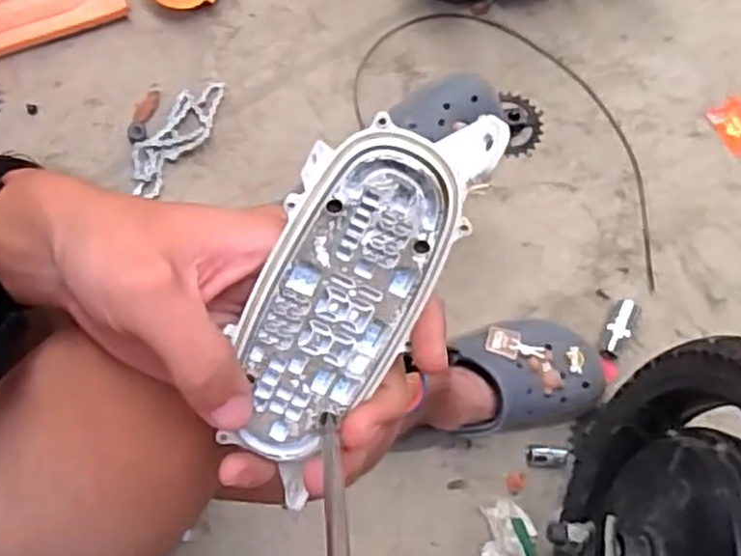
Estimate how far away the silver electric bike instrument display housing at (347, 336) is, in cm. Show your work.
Endpoints: (488, 116), (288, 508)
Physical span ≈ 14.6 cm
Apparent span = sqrt((488 - 288)^2 + (508 - 116)^2) = 440 px
Focal length ≈ 730 px
Depth = focal length * physical span / apparent span = 730 * 14.6 / 440 = 24.2 cm
